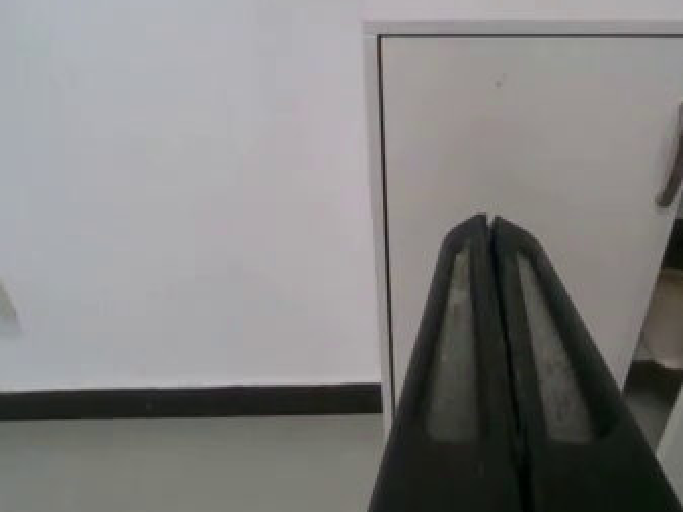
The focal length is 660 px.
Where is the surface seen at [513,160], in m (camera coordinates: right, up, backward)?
(0.120, 0.066, -0.449)

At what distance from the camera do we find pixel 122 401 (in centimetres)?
104.7

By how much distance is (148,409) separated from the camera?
3.457 ft

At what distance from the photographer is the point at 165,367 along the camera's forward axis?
3.299ft

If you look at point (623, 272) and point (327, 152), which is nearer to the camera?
point (623, 272)

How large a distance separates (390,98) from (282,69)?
312 millimetres

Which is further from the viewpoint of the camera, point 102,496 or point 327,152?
point 102,496

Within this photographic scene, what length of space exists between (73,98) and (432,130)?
46.2cm

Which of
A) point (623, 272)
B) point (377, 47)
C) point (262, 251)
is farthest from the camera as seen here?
point (262, 251)

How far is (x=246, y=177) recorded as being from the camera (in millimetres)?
788

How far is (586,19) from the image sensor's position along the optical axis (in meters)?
0.387

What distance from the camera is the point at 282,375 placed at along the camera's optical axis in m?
1.010

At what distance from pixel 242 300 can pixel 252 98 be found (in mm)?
298

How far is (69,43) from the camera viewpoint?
0.703 m

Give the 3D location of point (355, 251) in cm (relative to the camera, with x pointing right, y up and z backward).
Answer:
(2.0, 0.5, -85.2)

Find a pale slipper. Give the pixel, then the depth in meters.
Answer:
[675,314], 0.706 meters

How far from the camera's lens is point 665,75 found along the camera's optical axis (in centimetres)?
40.7

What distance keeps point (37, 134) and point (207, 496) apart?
531 mm
